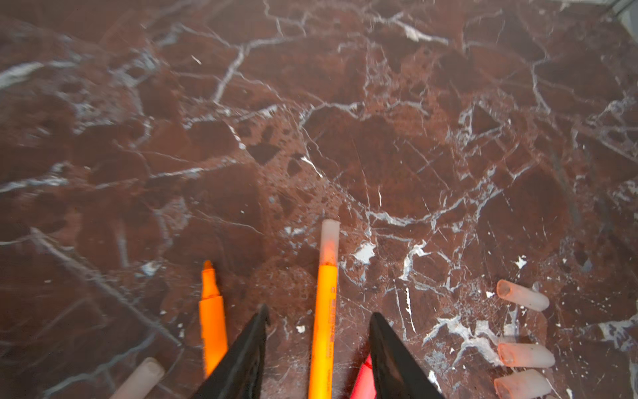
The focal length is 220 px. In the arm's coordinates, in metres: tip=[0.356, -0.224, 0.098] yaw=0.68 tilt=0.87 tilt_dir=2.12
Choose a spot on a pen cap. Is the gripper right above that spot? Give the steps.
Pen cap: at (329, 250)
Going straight down, the gripper lands at: (299, 314)
Offset right in the picture ≈ 0.022 m
Offset up in the picture ≈ 0.045 m
Picture right, in the arm's axes = (cos(yaw), sin(yaw)) = (cos(0.68), sin(0.68)) = (0.778, 0.629)
Picture up, in the arm's axes = (-sin(yaw), cos(yaw)) = (-0.629, 0.778)
Move = offset right × picture right + offset up × picture up = 0.022 × (0.778, 0.629) + 0.045 × (-0.629, 0.778) = (-0.011, 0.049) m
Target = tip + move = (0.356, -0.224) + (-0.011, 0.049) = (0.345, -0.175) m
Length of the move = √((-0.011)² + 0.049²) = 0.050 m
Lined up (within 0.02 m)? 0.050 ≥ 0.02, so no
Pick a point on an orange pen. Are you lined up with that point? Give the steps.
Orange pen: at (211, 304)
Going straight down, the gripper lands at: (299, 314)
Offset right in the picture ≈ -0.063 m
Offset up in the picture ≈ 0.008 m
Picture right, in the arm's axes = (cos(yaw), sin(yaw)) = (cos(0.68), sin(0.68)) = (0.778, 0.629)
Picture up, in the arm's axes = (-sin(yaw), cos(yaw)) = (-0.629, 0.778)
Move = offset right × picture right + offset up × picture up = -0.063 × (0.778, 0.629) + 0.008 × (-0.629, 0.778) = (-0.054, -0.033) m
Target = tip + move = (0.356, -0.224) + (-0.054, -0.033) = (0.302, -0.257) m
Length of the move = √((-0.054)² + (-0.033)²) = 0.063 m
Lined up (within 0.02 m)? 0.063 ≥ 0.02, so no
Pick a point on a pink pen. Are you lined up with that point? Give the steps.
Pink pen: at (364, 378)
Going straight down, the gripper lands at: (299, 314)
Offset right in the picture ≈ 0.045 m
Offset up in the picture ≈ -0.039 m
Picture right, in the arm's axes = (cos(yaw), sin(yaw)) = (cos(0.68), sin(0.68)) = (0.778, 0.629)
Picture up, in the arm's axes = (-sin(yaw), cos(yaw)) = (-0.629, 0.778)
Move = offset right × picture right + offset up × picture up = 0.045 × (0.778, 0.629) + (-0.039) × (-0.629, 0.778) = (0.060, -0.002) m
Target = tip + move = (0.356, -0.224) + (0.060, -0.002) = (0.416, -0.226) m
Length of the move = √(0.060² + (-0.002)²) = 0.060 m
Lined up (within 0.02 m)? 0.060 ≥ 0.02, so no
